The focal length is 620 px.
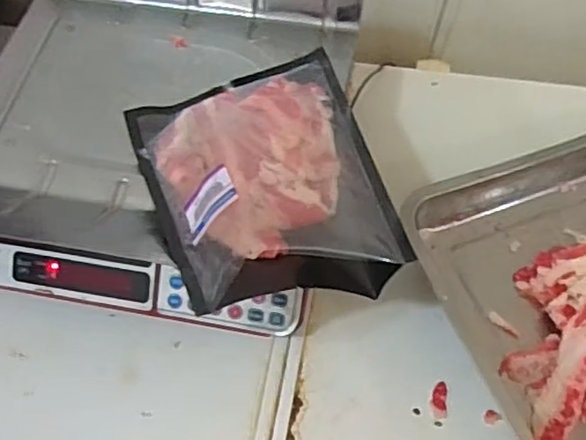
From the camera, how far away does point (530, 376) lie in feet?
1.82

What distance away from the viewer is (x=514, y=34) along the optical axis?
78.7 cm

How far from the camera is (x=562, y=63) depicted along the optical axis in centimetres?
78.2

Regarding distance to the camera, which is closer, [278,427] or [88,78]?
[278,427]

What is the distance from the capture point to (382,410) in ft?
1.79

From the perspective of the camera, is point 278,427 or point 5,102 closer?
point 278,427

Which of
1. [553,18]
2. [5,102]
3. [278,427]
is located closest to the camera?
[278,427]

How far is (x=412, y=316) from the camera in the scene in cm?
57.6

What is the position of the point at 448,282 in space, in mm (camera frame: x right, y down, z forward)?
(141, 59, 573)

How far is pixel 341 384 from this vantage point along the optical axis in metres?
0.55

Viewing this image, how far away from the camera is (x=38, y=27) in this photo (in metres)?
0.64

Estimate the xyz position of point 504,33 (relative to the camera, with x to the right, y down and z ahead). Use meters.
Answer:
(0.253, -0.221, 0.790)

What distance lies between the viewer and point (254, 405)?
0.55 metres

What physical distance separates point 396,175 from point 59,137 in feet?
1.15

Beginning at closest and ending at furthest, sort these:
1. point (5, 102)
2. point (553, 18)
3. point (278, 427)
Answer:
1. point (278, 427)
2. point (5, 102)
3. point (553, 18)

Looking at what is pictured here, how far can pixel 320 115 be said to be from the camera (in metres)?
0.56

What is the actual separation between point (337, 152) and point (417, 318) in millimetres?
170

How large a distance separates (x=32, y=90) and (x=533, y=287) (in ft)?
1.69

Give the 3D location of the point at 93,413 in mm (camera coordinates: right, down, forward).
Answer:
(-182, 176, 540)

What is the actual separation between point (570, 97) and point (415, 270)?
1.051 feet

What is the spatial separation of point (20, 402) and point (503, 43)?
2.236 feet

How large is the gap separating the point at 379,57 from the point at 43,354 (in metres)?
0.53
